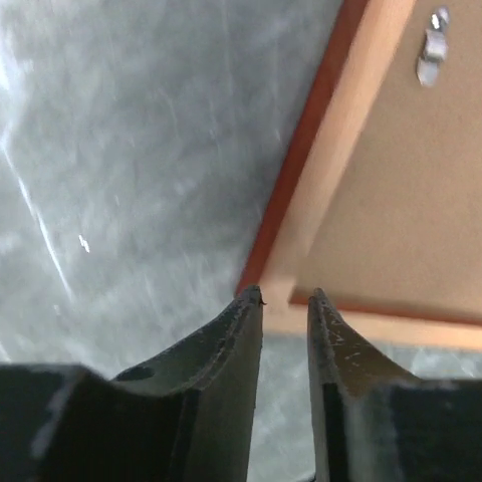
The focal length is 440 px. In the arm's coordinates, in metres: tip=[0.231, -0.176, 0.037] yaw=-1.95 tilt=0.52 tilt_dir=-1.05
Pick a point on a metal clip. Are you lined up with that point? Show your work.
Metal clip: at (433, 55)
Going straight down, the gripper lands at: (271, 268)
Offset right in the picture ≈ 0.056 m
Offset up in the picture ≈ 0.074 m
Picture right, in the arm's axes = (cos(yaw), sin(yaw)) = (cos(-1.95), sin(-1.95)) = (-0.370, -0.929)
Picture up, in the arm's axes = (-sin(yaw), cos(yaw)) = (0.929, -0.370)
Move = offset right × picture right + offset up × picture up = 0.056 × (-0.370, -0.929) + 0.074 × (0.929, -0.370) = (0.048, -0.079) m
Goal = tip + move = (0.231, -0.176) + (0.048, -0.079) = (0.279, -0.255) m
Distance to move = √(0.048² + (-0.079)²) = 0.092 m
Lined up (within 0.02 m)? 0.092 ≥ 0.02, so no
